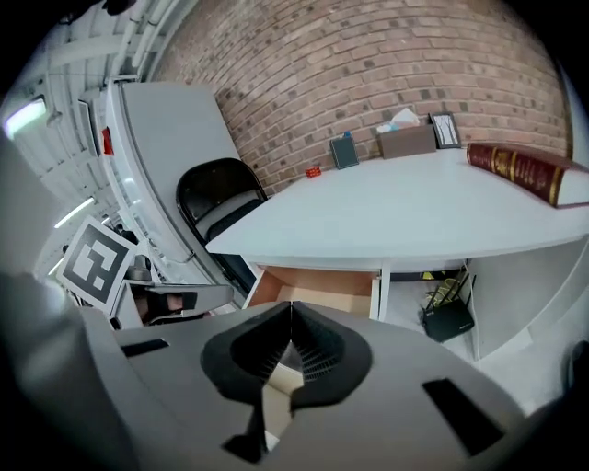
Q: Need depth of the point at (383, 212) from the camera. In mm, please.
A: I'd say 148 millimeters.
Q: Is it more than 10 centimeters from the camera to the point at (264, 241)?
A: Yes.
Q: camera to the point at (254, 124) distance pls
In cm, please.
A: It's about 63.9 centimeters away.
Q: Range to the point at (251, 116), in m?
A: The depth is 0.615 meters.
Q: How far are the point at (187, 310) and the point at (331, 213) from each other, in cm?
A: About 21.7 centimeters.
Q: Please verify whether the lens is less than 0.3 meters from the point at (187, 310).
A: Yes.
